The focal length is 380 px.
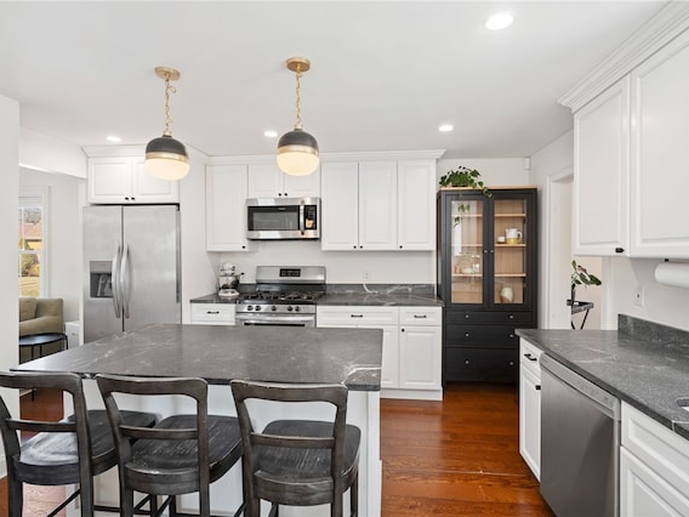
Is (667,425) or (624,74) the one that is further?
(624,74)

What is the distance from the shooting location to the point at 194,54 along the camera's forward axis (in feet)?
6.48

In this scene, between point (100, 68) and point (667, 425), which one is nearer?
point (667, 425)

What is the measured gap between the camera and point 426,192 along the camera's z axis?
13.2 ft

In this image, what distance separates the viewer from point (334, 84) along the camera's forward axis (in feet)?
7.78

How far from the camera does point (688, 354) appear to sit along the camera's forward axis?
197 cm

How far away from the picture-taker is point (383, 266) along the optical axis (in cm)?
443

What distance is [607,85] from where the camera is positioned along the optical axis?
86.0 inches

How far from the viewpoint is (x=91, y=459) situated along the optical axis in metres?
1.40

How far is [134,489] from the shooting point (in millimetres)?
1391

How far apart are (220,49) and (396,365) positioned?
302 cm

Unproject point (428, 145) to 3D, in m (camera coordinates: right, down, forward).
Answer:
(0.81, -1.10, 3.77)

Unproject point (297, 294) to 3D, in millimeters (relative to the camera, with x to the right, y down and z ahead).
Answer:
(-523, 396, 4243)

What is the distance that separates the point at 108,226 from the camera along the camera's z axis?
12.0 ft

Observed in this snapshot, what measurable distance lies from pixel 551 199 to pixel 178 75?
3.36 metres

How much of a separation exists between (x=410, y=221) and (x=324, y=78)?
2.06 m

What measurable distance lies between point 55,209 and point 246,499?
16.7 ft

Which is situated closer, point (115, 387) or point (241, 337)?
point (115, 387)

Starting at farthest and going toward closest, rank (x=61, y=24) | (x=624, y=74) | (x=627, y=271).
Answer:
(x=627, y=271) → (x=624, y=74) → (x=61, y=24)

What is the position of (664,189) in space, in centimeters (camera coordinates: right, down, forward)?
(143, -31, 178)

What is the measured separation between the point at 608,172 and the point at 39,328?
5558mm

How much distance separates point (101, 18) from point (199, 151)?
232 cm

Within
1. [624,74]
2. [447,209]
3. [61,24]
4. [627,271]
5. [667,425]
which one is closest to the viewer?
[667,425]
